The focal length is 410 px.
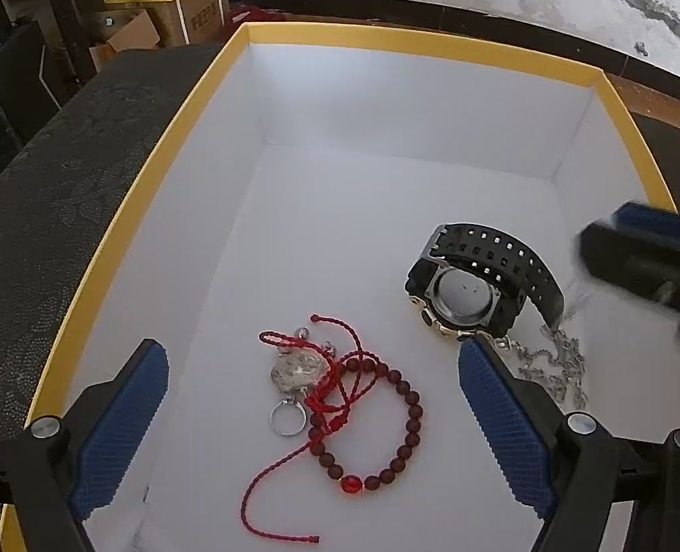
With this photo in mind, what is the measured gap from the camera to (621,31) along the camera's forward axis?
109.5 cm

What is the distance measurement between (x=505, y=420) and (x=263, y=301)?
171 mm

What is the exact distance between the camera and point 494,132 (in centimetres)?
26.3

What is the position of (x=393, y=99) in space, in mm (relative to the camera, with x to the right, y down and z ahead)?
(37, -116, 254)

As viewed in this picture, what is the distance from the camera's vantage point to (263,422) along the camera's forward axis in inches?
7.90

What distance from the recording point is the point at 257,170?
29.0 centimetres

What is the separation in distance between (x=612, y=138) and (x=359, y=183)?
176 mm

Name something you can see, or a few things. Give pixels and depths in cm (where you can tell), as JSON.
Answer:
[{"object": "silver pendant", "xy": [298, 373], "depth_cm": 21.1}, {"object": "dark red bead bracelet", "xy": [405, 433]}, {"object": "dark patterned cloth", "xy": [39, 232], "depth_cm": 26.1}, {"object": "silver chain", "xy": [556, 366]}, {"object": "black watch", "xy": [482, 279]}, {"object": "ring", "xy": [288, 416]}]

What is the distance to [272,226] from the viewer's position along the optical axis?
0.870 feet

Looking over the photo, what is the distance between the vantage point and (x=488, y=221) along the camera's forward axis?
0.27 metres

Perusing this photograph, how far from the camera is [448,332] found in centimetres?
22.1

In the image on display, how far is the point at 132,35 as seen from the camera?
833mm

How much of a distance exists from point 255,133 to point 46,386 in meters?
0.22

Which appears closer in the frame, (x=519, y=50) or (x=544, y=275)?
(x=544, y=275)

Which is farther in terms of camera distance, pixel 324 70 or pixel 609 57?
pixel 609 57

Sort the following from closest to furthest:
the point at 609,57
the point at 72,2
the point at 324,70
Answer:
1. the point at 324,70
2. the point at 72,2
3. the point at 609,57

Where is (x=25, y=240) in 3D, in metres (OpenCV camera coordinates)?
(-0.248, -0.021, 0.256)

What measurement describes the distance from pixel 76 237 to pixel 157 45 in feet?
3.49
